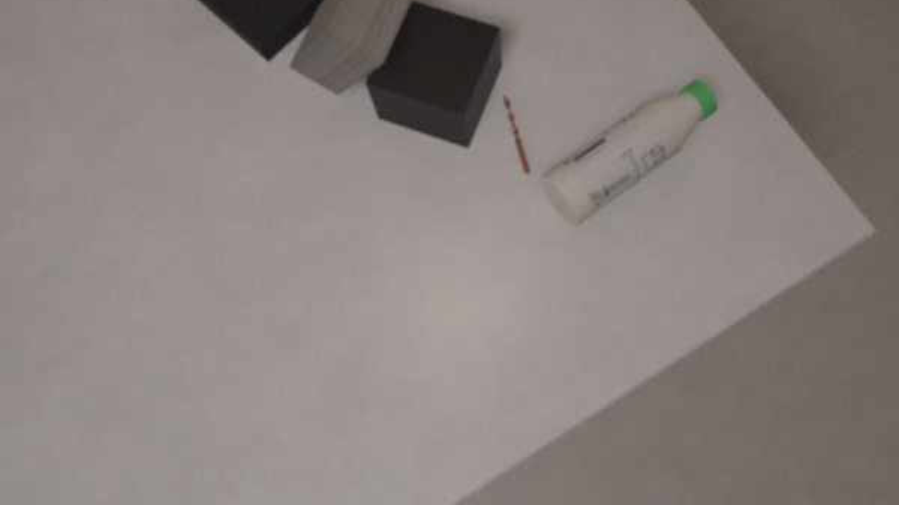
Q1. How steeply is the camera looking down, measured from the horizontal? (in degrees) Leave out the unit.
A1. 73

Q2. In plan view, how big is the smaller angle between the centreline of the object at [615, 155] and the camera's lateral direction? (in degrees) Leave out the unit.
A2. 36

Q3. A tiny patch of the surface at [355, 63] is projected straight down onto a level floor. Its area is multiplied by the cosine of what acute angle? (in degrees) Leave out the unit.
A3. 90

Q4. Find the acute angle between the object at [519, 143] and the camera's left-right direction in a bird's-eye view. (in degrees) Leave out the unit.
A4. 76

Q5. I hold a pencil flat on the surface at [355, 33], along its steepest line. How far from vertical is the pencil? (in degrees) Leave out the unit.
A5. 57

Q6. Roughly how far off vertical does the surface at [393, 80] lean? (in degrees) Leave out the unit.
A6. 90

